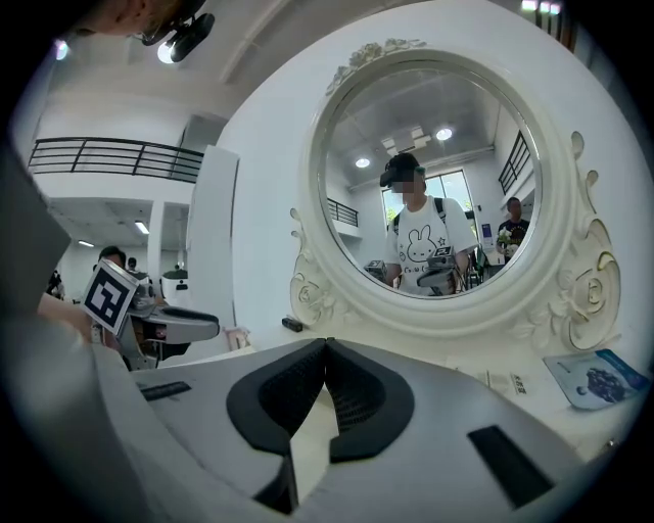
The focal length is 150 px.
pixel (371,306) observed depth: 246mm
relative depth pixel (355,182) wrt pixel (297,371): 240mm
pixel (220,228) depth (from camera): 853mm
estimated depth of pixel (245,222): 737mm
